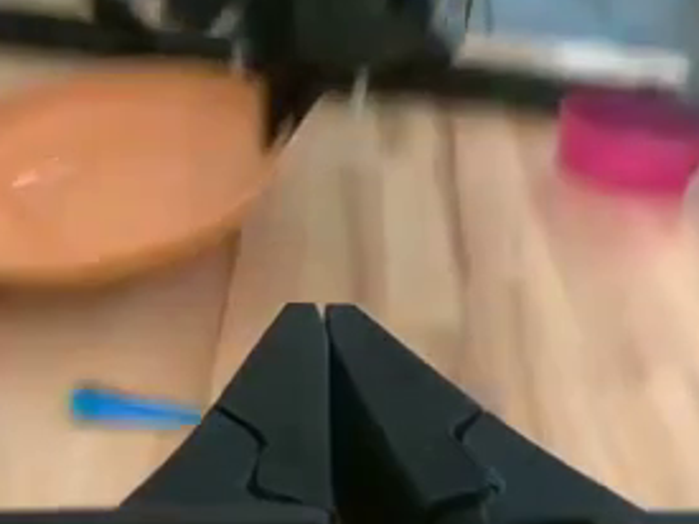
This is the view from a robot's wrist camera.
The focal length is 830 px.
Can you tell how far the point at (44, 311) is from the camera?
A) 89 cm B) 21 cm C) 43 cm
C) 43 cm
Please give distance of the point at (542, 441) from the point at (621, 438).
A) 8 cm B) 4 cm C) 2 cm
B) 4 cm
How far back from the lens is the point at (390, 306)?
A) 162 cm B) 27 cm C) 49 cm D) 89 cm
C) 49 cm
Quick sanity check: the point at (62, 492) more than 56 cm out from the camera?
A) Yes B) No
B) No
Check if the point at (641, 382) is closer to camera than the point at (311, 184).
A) Yes B) No
A) Yes
distance camera the point at (621, 438)
A) 74 cm B) 43 cm
B) 43 cm
